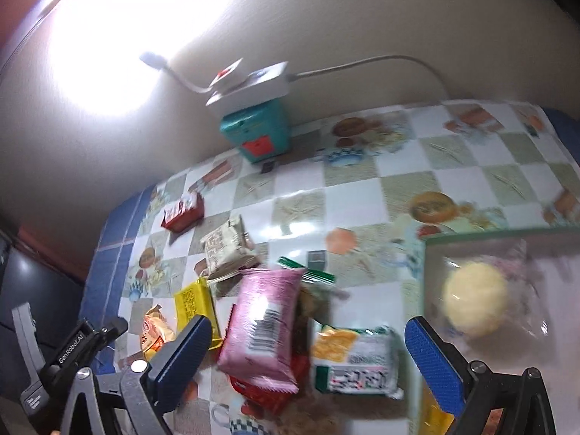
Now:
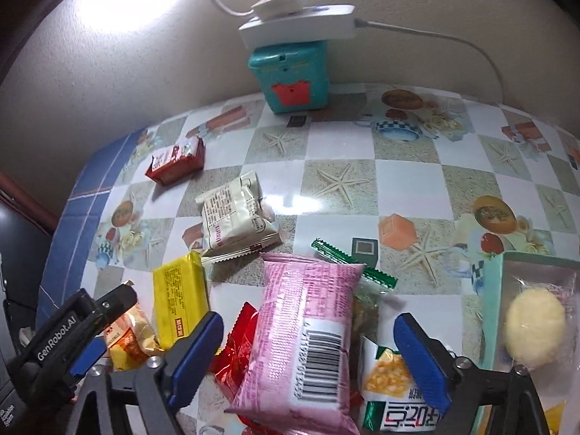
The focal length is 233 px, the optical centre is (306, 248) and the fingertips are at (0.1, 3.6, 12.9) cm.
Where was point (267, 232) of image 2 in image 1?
[248, 257]
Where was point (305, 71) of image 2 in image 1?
[262, 128]
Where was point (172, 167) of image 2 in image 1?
[180, 218]
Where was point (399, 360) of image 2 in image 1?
[335, 333]
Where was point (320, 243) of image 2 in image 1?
[284, 259]
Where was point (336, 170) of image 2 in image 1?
[295, 202]
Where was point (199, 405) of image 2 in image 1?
[211, 390]
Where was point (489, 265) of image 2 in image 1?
[422, 253]
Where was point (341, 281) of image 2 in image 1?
[282, 279]
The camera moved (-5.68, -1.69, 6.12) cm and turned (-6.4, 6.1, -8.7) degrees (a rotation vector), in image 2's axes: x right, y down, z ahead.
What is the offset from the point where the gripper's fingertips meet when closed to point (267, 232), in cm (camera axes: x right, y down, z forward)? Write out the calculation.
Same point in image 1: (248, 257)
Lens distortion: small
Without the rotation = (248, 257) rotated by (6.4, -6.1, 8.7) degrees = (222, 220)
Shift in x = 222 - 267 = -45 px
Pixels from centre = 222 - 306 = -84 px
Depth = (focal length * move right - pixels from centre * move ahead) / shift = (233 * (-5.68) - (-84) * 6.12) / (-45) = (-1323.44 - (-514.08)) / (-45) = -809.36 / (-45) = 18.0 cm
Right of the camera = (x - centre x) * depth / focal length = (267 - 306) * 18.0 / 233 = -3.0 cm
Down from the camera = (y - centre y) * depth / focal length = (232 - 248) * 18.0 / 233 = -1.2 cm
From the fingertips = (right, down, depth) - fingertips = (-3.0, -1.2, 18.0) - (0.1, 3.6, 12.9) = (-3.1, -4.8, 5.1) cm
Is that point where the fingertips would close? no
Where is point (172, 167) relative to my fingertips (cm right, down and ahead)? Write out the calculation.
Same point in image 1: (180, 218)
Lens distortion: too large to triangulate
Depth ~ 21.6 cm
Right of the camera ~ -14.8 cm
Down from the camera ~ -9.0 cm
From the fingertips = (right, down, depth) - fingertips = (-14.8, -9.0, 21.6) - (0.1, 3.6, 12.9) = (-14.9, -12.6, 8.7) cm
Is that point where the fingertips would close? no
